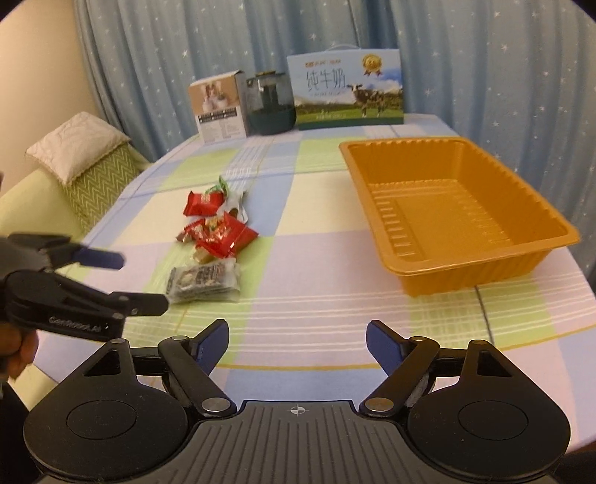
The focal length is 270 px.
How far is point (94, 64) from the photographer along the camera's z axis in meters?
0.97

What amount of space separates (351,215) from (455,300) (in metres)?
0.17

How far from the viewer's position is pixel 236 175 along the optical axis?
1.668ft

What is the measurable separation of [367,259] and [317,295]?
0.07 meters

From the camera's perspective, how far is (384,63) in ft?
1.72

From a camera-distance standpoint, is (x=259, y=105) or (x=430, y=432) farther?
(x=259, y=105)

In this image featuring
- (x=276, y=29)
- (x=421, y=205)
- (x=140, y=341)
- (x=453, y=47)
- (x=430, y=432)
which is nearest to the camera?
(x=430, y=432)

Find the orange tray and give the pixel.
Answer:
(484, 268)

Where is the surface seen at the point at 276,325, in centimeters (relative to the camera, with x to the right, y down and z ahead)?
(-1.8, 6.0, 24.4)

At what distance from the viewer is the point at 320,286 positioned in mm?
271

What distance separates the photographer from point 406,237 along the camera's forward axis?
30.2 centimetres

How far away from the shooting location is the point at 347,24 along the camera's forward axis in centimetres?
58.3

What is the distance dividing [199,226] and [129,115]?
1.41m

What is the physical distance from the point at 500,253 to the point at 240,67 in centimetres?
106.3

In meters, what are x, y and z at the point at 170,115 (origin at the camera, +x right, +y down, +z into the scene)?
(-0.633, -0.717, 1.168)

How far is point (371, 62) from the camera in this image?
0.53 metres

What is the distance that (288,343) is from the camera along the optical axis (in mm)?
229

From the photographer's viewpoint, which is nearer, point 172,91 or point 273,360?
point 273,360
